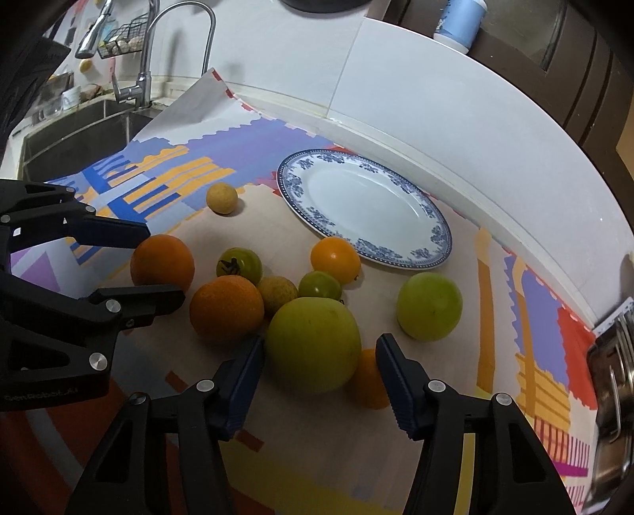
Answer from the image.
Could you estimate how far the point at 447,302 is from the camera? 14.4 centimeters
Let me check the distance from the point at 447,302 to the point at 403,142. 29.1 centimeters
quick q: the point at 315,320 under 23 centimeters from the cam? Yes
